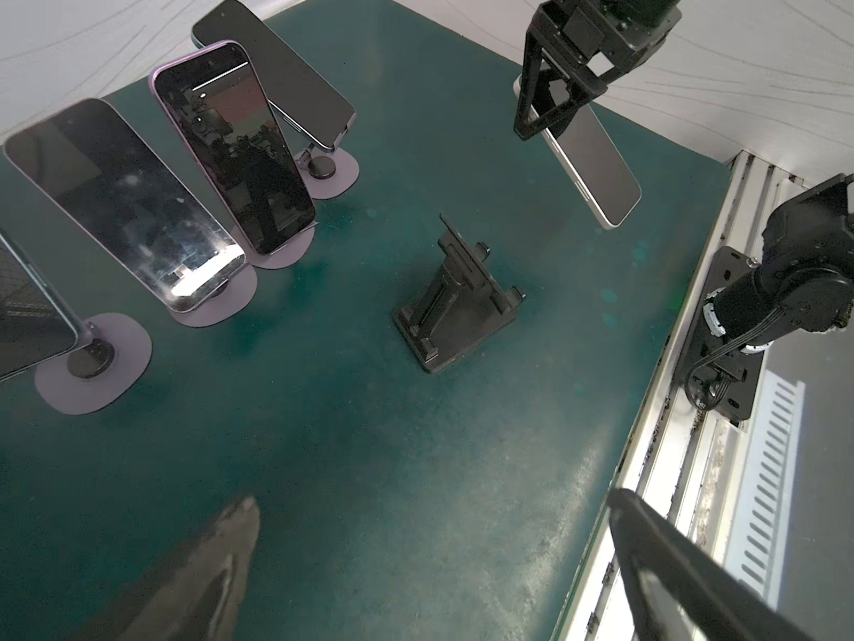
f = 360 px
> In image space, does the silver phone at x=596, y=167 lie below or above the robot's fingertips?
In the 2D image, the silver phone at x=596, y=167 is above the robot's fingertips.
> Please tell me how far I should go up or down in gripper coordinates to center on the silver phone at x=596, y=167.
The gripper should go 4.8 cm up.
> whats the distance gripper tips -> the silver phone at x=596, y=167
It's 32.4 cm.
